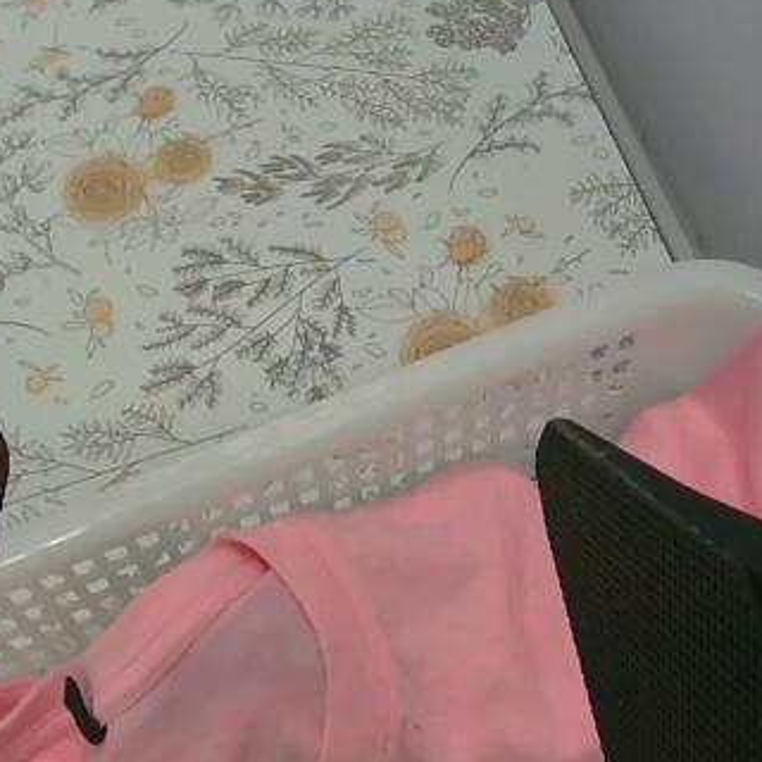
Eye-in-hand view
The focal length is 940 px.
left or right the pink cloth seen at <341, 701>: right
